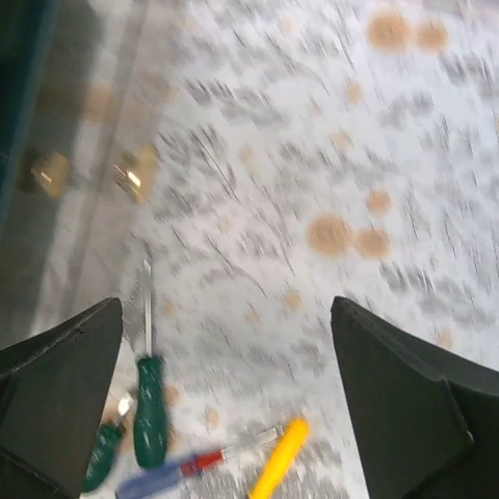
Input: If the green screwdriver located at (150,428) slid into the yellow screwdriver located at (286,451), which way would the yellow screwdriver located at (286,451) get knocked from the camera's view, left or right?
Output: right
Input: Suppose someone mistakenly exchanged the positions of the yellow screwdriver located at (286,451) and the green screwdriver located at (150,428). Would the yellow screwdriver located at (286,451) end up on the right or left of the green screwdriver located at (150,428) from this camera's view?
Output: left
